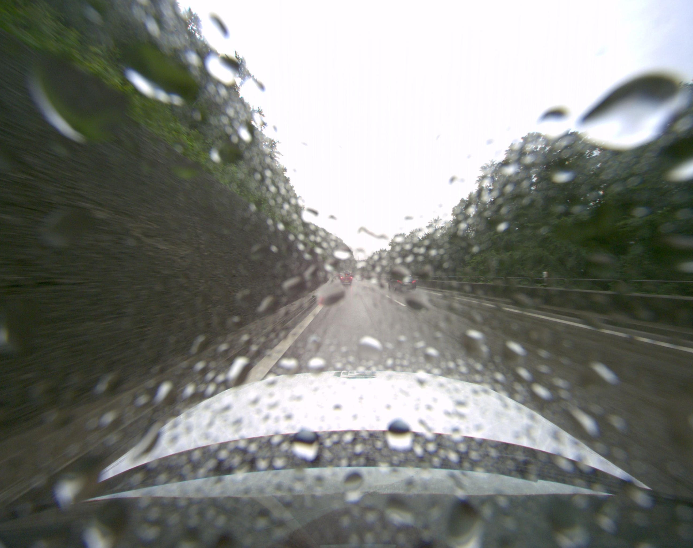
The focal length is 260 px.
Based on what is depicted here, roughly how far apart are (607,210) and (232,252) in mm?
25380

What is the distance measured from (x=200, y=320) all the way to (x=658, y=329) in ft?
34.2

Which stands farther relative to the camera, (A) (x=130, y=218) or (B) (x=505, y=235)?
(B) (x=505, y=235)

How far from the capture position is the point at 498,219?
30365 mm

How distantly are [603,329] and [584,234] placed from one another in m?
17.2

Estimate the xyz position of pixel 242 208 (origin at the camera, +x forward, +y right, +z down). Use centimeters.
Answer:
(960, -401, -233)

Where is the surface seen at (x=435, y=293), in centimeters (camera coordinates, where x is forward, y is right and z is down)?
(1943, 631, 154)

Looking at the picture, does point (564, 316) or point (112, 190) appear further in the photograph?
point (564, 316)

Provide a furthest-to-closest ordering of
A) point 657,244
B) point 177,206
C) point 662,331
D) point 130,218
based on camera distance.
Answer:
point 657,244 → point 662,331 → point 177,206 → point 130,218

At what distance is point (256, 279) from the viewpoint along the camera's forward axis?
29.0 feet

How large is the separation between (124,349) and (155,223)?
2296mm

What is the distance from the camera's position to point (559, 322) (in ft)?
25.9

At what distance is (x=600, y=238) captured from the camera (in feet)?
59.6

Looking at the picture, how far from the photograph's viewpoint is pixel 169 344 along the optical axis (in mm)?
4279

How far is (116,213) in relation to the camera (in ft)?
12.7

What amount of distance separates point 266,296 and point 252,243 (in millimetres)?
1971

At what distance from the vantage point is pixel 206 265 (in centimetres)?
596

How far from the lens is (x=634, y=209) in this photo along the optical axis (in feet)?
60.7

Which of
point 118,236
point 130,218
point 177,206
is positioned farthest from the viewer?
point 177,206

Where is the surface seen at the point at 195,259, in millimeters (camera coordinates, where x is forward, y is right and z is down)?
(5547, -3334, -265)

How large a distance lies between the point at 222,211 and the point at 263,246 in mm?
3079

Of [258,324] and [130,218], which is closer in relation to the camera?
[130,218]

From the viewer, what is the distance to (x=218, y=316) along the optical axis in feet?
19.1
